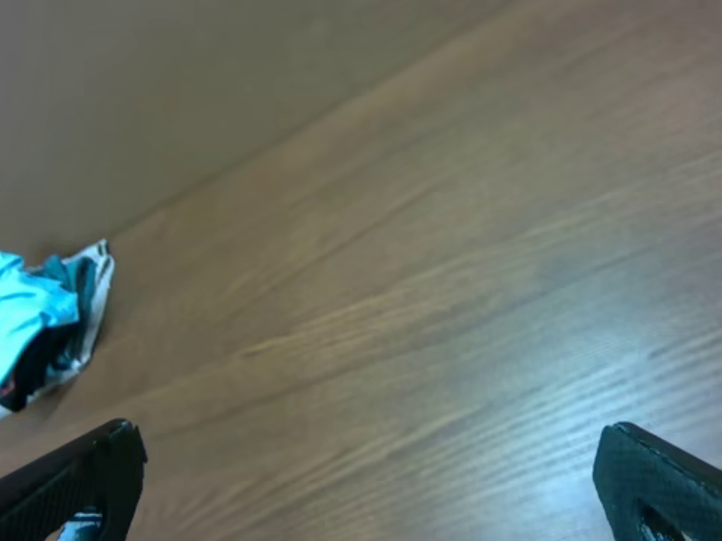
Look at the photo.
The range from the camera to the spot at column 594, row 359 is 16.8 in.
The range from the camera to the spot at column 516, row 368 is 18.0 in.
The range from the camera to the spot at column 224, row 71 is 28.4 in.
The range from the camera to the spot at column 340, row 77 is 29.8 in.
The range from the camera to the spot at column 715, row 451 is 14.0 in.
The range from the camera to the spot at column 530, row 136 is 22.6 in.
